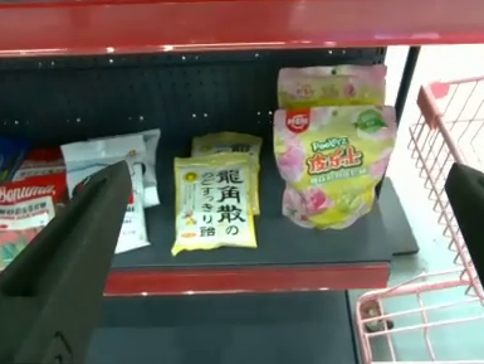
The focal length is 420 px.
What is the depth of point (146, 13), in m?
0.316
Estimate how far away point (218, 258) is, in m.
0.643
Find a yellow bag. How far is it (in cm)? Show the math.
Location: (214, 203)
Opposite edges: (176, 205), (249, 200)
Size in the image = √((249 − 176)² + (205 − 200)²) = 73 px
Actual size ≈ 11.9 cm
Distance = focal length × actual size / size in the image = 420 × 11.9 / 73 = 68.5 cm
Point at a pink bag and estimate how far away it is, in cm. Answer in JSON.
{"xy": [336, 146], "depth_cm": 58.6}
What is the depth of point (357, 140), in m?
0.583
